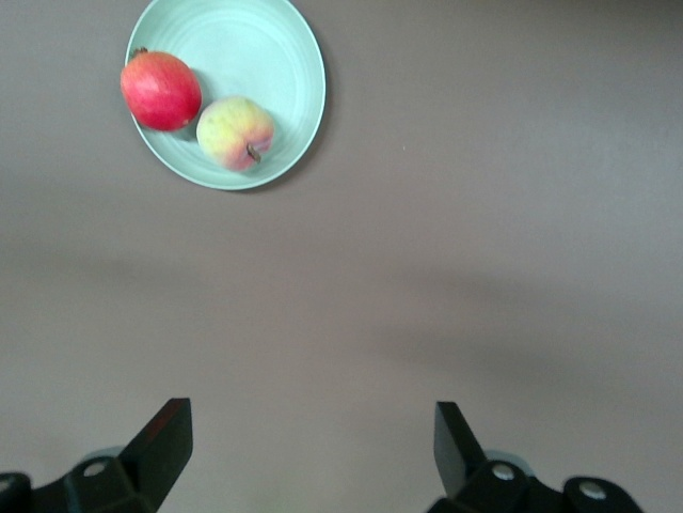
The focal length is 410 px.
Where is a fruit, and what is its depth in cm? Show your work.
Position in the image: (160, 88)
Edges: (139, 122), (181, 60)
Apparent size = sqrt((181 - 139)**2 + (122 - 60)**2) = 75 px
Physical size ~ 8.0 cm
Depth = focal length * physical size / apparent size = 410 * 8.0 / 75 = 43.7 cm
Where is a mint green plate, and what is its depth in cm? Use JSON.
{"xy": [252, 48], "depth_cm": 47.2}
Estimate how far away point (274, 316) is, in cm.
54.1
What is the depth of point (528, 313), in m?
0.530
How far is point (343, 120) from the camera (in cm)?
48.8
